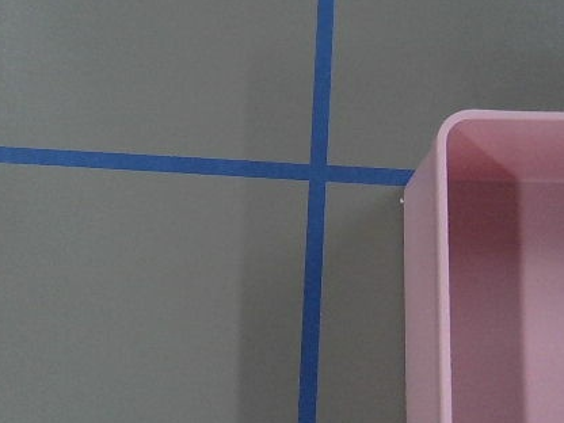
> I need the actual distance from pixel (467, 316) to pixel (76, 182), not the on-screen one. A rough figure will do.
~24 centimeters
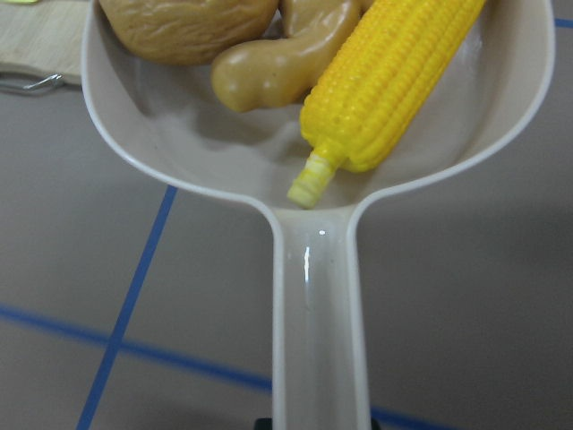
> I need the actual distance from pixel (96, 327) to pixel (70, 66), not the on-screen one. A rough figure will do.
~28 centimeters
